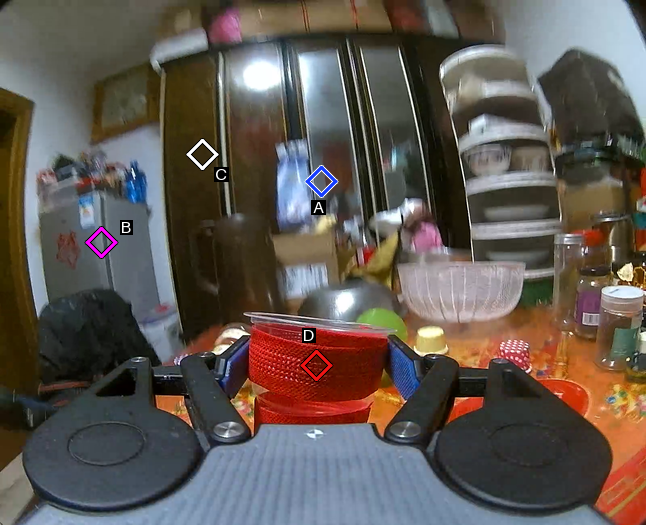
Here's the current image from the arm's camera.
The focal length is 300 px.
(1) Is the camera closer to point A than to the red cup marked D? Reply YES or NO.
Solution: NO.
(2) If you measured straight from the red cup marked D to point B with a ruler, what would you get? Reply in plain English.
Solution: About 4.9 ft.
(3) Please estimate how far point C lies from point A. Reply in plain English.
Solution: I get 1.8 ft.
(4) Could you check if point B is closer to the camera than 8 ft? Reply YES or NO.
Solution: YES.
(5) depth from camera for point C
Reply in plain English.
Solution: Around 4.0 ft.
